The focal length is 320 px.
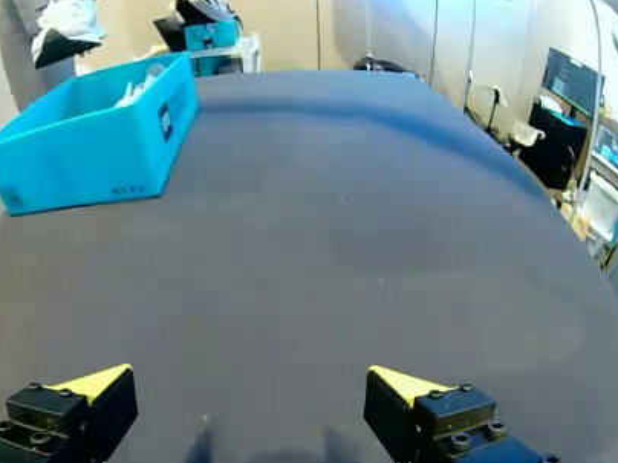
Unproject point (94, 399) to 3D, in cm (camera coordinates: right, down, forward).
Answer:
(-5.8, 4.7, 6.6)

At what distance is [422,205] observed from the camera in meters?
0.415

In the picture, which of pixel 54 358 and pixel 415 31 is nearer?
pixel 54 358

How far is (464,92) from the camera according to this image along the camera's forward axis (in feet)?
6.474

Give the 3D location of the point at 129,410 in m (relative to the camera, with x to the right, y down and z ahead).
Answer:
(-0.060, 0.062, 0.087)

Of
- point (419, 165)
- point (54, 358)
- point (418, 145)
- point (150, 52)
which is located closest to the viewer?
point (54, 358)

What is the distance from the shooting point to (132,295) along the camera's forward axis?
28.6 cm

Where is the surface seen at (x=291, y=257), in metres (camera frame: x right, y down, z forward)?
(-0.018, 0.027, 0.337)

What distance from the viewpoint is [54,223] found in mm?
365

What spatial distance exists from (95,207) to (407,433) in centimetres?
47.1

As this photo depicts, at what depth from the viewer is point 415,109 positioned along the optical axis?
0.700 meters

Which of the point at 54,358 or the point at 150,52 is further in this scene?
the point at 150,52

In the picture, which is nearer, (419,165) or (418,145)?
(419,165)

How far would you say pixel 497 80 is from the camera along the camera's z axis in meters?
1.777

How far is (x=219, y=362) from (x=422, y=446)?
8.32 inches

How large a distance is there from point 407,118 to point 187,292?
57.0cm

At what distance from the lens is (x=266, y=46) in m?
2.070

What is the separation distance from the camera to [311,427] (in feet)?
0.685

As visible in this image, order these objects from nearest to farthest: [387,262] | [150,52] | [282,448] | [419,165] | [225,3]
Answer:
[282,448]
[387,262]
[419,165]
[225,3]
[150,52]

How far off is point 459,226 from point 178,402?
371 millimetres

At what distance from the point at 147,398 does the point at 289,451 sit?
121mm

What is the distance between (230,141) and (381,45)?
1928 millimetres

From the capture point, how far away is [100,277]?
0.984 feet
